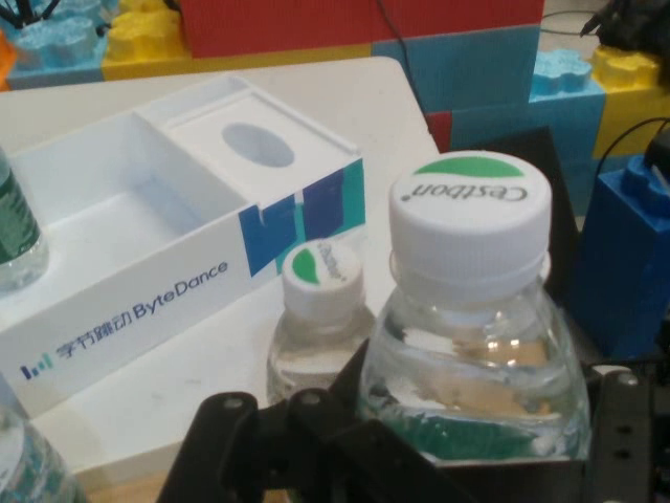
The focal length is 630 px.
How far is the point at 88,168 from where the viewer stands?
1.870 ft

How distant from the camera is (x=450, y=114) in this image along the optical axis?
1.196 m

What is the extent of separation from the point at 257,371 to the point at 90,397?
0.368 feet

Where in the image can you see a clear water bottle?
[471, 345]

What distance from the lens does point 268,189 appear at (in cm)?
48.0

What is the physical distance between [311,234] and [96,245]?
18.9 cm

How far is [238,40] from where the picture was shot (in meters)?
1.043

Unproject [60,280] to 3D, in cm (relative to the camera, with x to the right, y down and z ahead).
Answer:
(-22.5, 2.4, 51.9)

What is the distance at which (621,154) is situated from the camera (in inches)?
51.81

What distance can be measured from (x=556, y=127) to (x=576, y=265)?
28.6 cm

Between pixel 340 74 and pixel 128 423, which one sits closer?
pixel 128 423

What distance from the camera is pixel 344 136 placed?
67.8cm

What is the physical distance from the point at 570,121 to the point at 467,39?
11.44 inches

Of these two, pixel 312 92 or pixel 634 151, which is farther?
pixel 634 151

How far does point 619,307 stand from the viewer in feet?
3.440

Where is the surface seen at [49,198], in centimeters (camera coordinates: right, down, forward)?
(-25.2, -4.6, 56.2)

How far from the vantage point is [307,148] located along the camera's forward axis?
1.712 ft

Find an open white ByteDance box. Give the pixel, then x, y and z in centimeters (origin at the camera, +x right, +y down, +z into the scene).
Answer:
(147,305), at (-13.1, 3.8, 43.8)

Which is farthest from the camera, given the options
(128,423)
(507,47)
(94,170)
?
(507,47)
